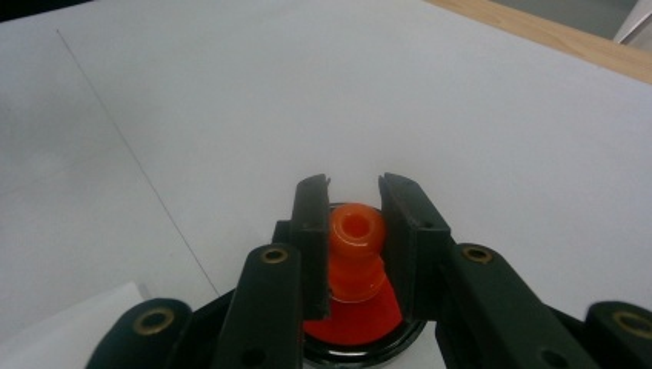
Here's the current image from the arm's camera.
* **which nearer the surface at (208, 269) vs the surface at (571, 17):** surface at (208, 269)
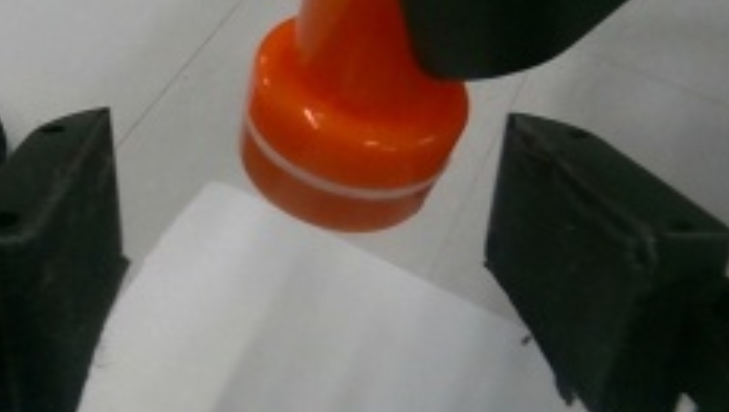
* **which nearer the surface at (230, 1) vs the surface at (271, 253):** surface at (271, 253)
